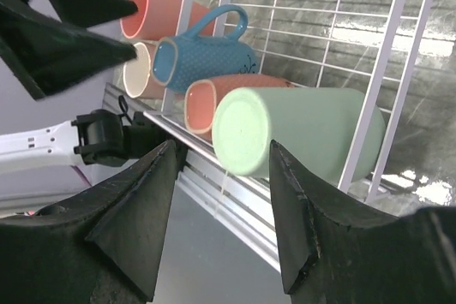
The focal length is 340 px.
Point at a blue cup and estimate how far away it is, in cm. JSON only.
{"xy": [189, 57], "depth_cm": 34.8}
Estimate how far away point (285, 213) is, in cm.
9.6
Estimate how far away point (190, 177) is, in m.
0.562
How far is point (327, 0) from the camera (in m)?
0.388
